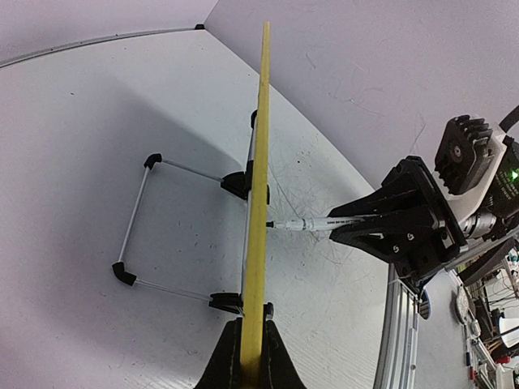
Q1. During a right-to-left gripper sweep in the camera's view, is the white marker near 312,223 reached before or after the gripper's present spot?
A1. Before

Q2. Would a stick that only spans the distance from the camera to the yellow strip near 256,253 be long enough to touch the white marker near 312,223 from the camera?
A2. No

Q3. With depth measured from the camera, does `depth(the white marker near 312,223) > depth(the yellow strip near 256,253)` hold?
A3. Yes

